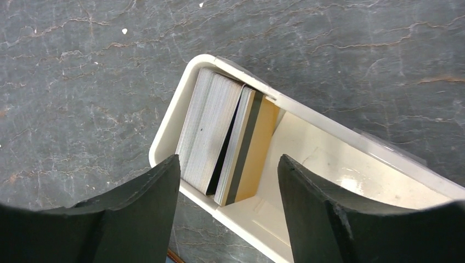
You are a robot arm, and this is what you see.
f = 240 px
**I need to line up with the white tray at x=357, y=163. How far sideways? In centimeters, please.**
Right: 10.2 centimetres

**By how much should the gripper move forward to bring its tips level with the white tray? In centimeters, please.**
1.8 centimetres

